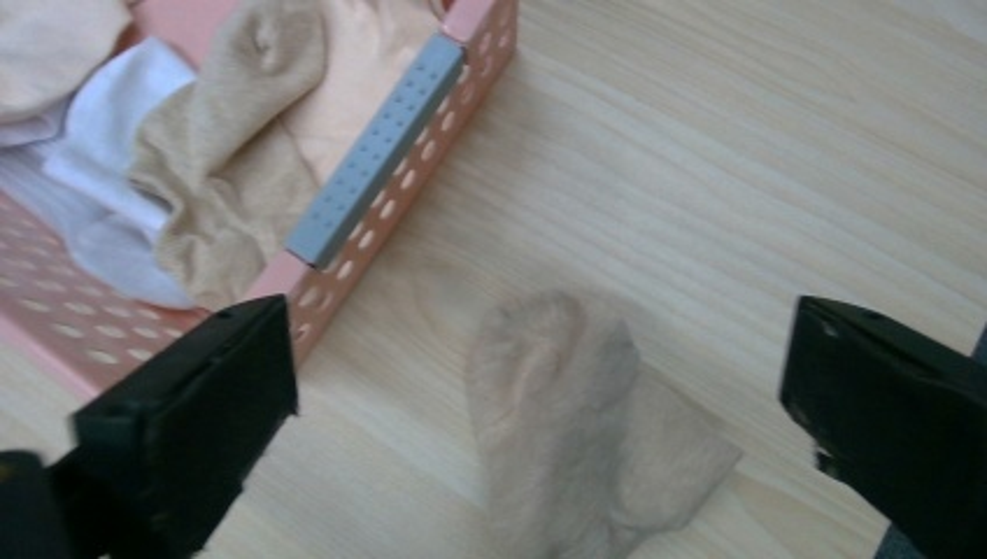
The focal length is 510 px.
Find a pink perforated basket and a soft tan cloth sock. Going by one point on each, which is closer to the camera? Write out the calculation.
Pink perforated basket: pixel (87, 331), depth ≈ 16.4 cm
Soft tan cloth sock: pixel (608, 460), depth ≈ 19.8 cm
Compare the depths: 16.4 < 19.8
Closer: pink perforated basket
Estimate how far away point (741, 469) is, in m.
0.202
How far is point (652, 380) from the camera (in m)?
0.207
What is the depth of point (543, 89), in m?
0.235
